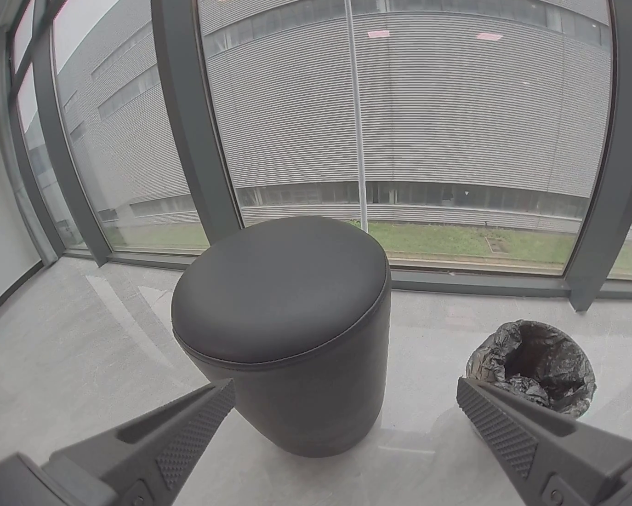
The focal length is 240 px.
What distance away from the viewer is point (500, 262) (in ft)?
2.512

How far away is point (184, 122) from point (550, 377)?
1233 millimetres

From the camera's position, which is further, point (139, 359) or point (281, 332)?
point (139, 359)

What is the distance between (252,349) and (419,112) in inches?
29.42

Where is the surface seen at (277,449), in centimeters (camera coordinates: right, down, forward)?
(-10.4, 46.7, 46.9)

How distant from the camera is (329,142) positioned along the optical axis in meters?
0.760

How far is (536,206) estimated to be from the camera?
2.003ft

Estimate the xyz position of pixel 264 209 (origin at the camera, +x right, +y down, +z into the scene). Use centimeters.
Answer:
(-21.5, -17.8, 98.8)

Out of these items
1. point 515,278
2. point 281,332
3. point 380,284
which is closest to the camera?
point 281,332

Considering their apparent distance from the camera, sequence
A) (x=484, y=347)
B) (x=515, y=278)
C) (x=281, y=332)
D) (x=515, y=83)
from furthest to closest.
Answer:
(x=515, y=278) → (x=515, y=83) → (x=484, y=347) → (x=281, y=332)

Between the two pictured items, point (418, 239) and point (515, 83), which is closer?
point (515, 83)

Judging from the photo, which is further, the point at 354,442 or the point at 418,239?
the point at 418,239

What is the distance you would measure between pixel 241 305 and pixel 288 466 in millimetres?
466

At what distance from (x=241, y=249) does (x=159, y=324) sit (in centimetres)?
83.8

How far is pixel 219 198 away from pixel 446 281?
3.063 feet

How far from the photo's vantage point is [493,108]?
525mm

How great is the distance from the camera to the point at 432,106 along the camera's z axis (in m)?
0.592

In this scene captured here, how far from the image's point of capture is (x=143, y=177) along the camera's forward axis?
113.1cm

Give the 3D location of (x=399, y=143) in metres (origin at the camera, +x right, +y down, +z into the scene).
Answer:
(0.256, -0.348, 0.686)

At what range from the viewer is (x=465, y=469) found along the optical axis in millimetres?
340

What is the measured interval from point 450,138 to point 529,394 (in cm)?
70.4

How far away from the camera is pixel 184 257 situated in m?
1.304

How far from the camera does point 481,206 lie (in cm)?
69.0
